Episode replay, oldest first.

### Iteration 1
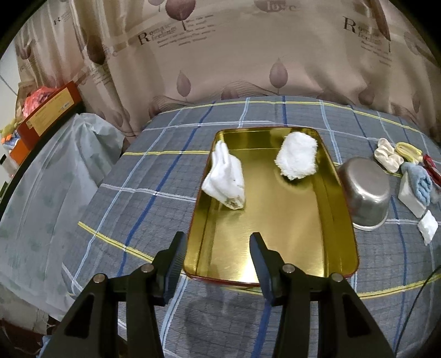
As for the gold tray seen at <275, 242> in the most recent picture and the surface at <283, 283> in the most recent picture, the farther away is the gold tray seen at <275, 242> in the most recent picture.

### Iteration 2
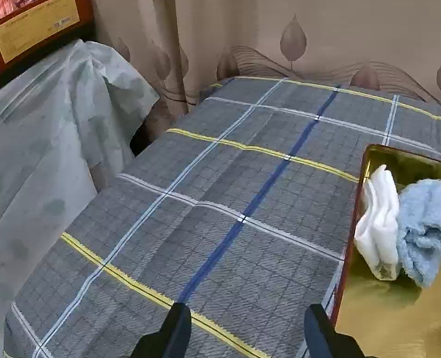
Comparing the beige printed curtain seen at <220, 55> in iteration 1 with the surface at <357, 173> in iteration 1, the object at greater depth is the beige printed curtain seen at <220, 55> in iteration 1.
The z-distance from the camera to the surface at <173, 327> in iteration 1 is 0.14 m.
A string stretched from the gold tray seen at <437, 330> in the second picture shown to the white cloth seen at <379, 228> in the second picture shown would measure 0.11 m.
